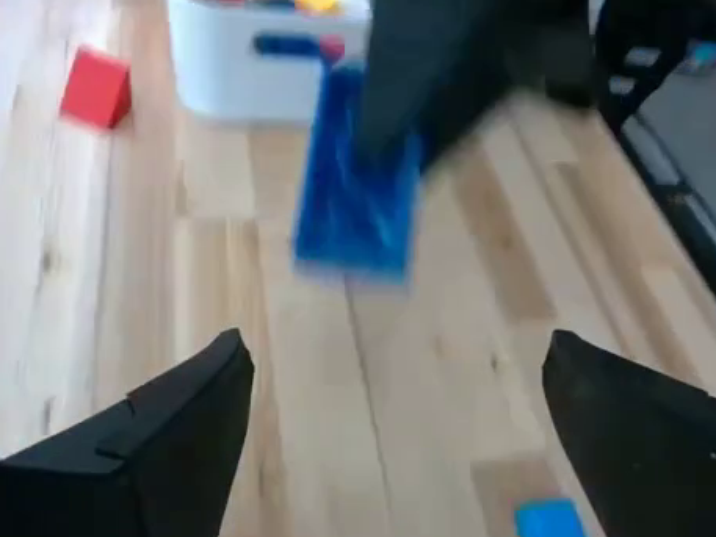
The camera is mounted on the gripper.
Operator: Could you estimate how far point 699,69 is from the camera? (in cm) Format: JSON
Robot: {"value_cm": 251.1}
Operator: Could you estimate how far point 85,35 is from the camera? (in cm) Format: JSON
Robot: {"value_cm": 33.0}
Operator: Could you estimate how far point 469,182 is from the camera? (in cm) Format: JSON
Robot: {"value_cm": 35.6}
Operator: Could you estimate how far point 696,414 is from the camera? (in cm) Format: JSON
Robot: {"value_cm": 6.9}
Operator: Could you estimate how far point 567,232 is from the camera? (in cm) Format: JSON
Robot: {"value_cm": 35.7}
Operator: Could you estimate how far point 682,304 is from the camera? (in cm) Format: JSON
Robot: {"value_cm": 34.8}
